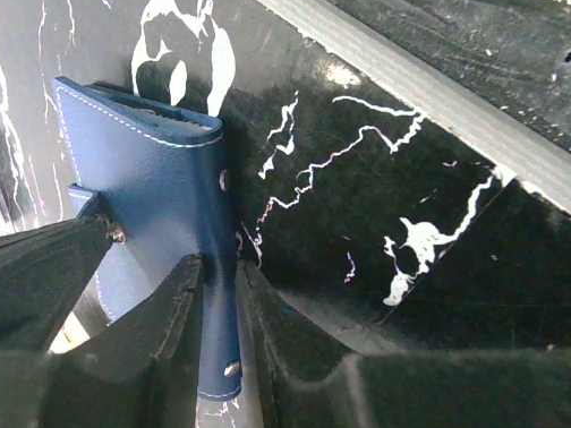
Can you tell if the spot at (x=219, y=368) is more than 8cm away from the camera? (Y/N) Y.
Taking depth into account, what's the distance between the spot at (x=162, y=341) and the spot at (x=375, y=309)? Reply in plain English. The distance separating the spot at (x=162, y=341) and the spot at (x=375, y=309) is roughly 5.8cm.
how far away is the spot at (x=469, y=46) from the camera in this shot
Reply in plain English. The spot at (x=469, y=46) lies at roughly 9.2cm from the camera.
Please verify whether the lens is less than 27cm from the spot at (x=375, y=309). (Y/N) Y.
How do the spot at (x=162, y=341) and the spot at (x=180, y=273) compare, which is closer to the camera? Reply in plain English. The nearer to the camera, of the spot at (x=162, y=341) and the spot at (x=180, y=273), is the spot at (x=162, y=341).
